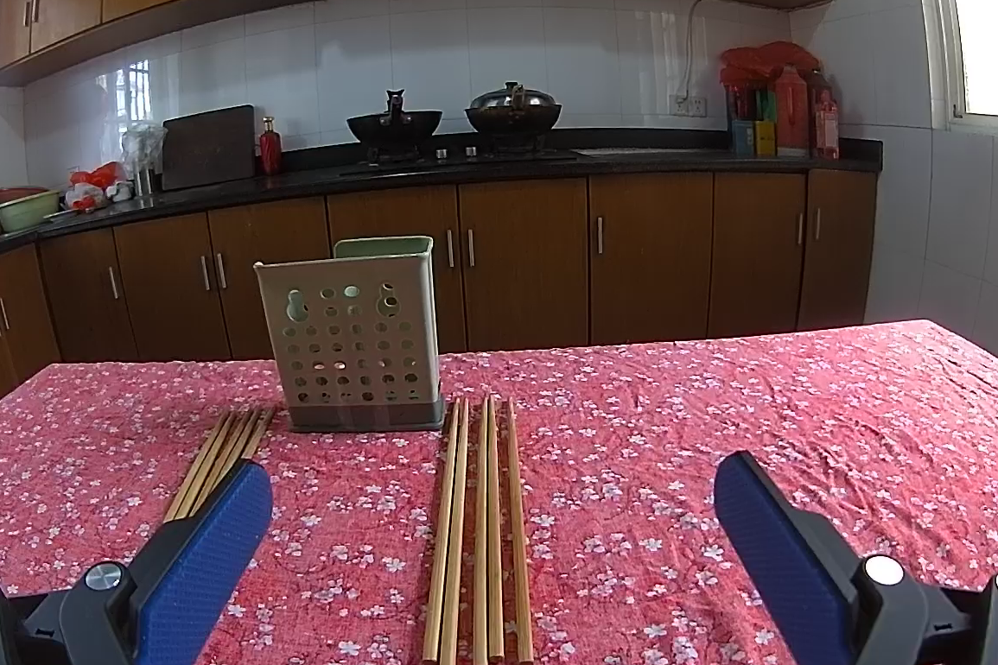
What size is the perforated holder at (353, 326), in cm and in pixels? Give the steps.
True span ≈ 15.6 cm
Edges: (342, 241), (354, 430)
Span in the image = sqrt((354 - 342)^2 + (430 - 241)^2) = 189 px
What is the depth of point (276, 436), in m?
0.409
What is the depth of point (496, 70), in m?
1.927
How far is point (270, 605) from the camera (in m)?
0.237
